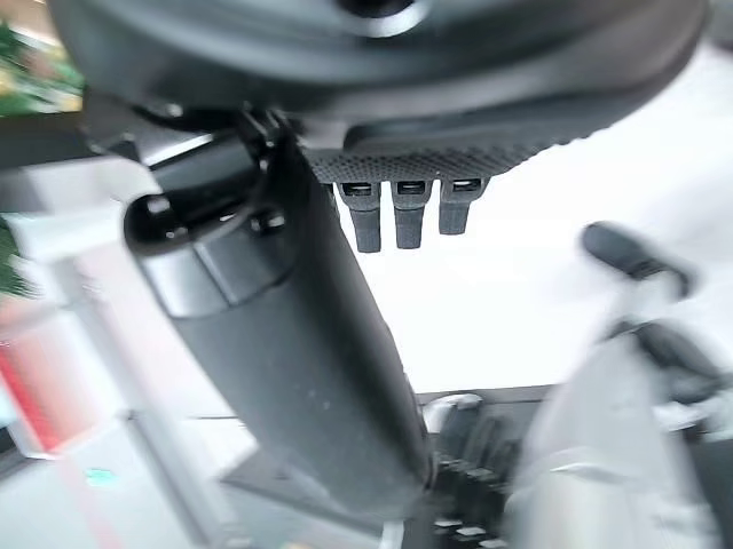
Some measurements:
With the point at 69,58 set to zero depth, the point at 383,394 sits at three centimetres.
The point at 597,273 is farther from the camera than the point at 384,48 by fifty-three centimetres.
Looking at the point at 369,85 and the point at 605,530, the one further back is the point at 605,530.
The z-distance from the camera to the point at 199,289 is five centimetres.
